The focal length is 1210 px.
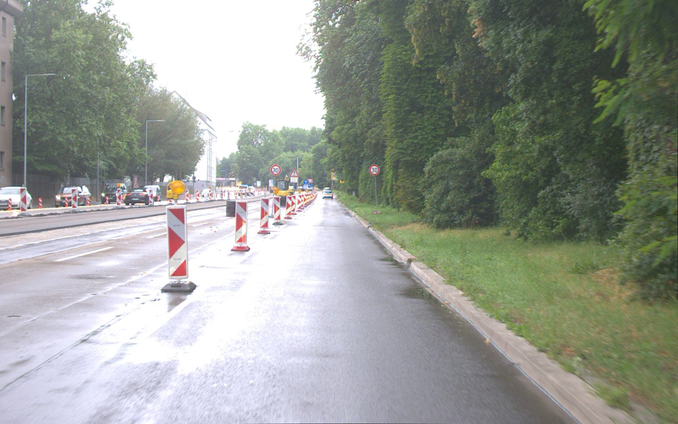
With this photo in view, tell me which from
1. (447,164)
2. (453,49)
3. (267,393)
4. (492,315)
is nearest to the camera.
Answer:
(267,393)

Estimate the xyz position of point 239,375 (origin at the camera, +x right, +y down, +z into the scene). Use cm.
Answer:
(-80, 137, 995)

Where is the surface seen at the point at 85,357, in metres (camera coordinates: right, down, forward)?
(-2.27, 1.34, 10.94)

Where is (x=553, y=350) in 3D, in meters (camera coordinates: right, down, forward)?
(1.88, 1.23, 10.52)

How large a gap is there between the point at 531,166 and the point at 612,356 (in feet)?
61.9

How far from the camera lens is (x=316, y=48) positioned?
2610 inches

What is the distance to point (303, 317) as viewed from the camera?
14.8 m

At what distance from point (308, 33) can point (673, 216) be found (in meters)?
52.8

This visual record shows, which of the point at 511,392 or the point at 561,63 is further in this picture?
the point at 561,63

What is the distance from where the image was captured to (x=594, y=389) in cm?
867

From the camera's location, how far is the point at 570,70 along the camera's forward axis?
858 inches

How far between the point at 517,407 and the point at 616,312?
426 cm

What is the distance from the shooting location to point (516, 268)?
1878cm

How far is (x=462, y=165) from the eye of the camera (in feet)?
129

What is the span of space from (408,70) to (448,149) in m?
3.29

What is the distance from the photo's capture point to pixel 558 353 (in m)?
10.3

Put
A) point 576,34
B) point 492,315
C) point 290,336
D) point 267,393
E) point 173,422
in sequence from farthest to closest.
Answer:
point 576,34
point 492,315
point 290,336
point 267,393
point 173,422

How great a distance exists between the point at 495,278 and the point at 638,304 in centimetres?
380

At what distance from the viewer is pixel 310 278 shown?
21636mm

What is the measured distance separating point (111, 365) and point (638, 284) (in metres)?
6.35

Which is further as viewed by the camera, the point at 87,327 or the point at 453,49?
the point at 453,49

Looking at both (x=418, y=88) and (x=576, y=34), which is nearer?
(x=576, y=34)

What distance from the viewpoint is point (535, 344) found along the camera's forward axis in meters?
11.2
